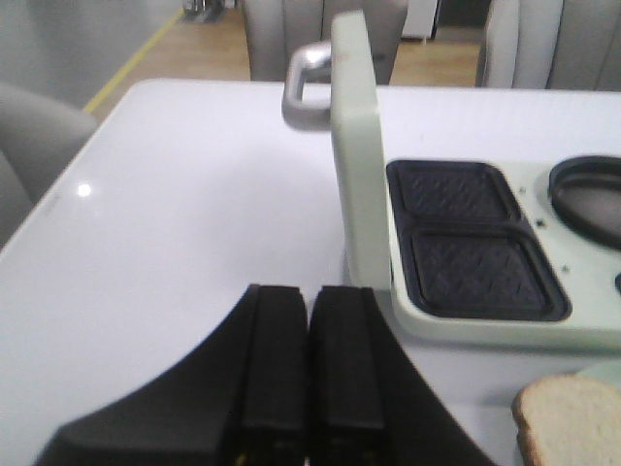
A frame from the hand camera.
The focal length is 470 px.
i need the depth for the spot at pixel [450, 102]
A rough figure will do.
Answer: 33 inches.
Depth reading at the spot at pixel [166, 210]? A rough figure will do.
Answer: 23 inches.
Looking at this photo, what's the depth of the spot at pixel [409, 422]? A rough figure will do.
Answer: 3 inches.
How much more depth does the spot at pixel [245, 205] have than the spot at pixel [252, 338]? A rough figure will do.
Answer: 20 inches.
Could you figure out which of the spot at pixel [366, 376] and the spot at pixel [514, 108] is farther away?
Answer: The spot at pixel [514, 108].
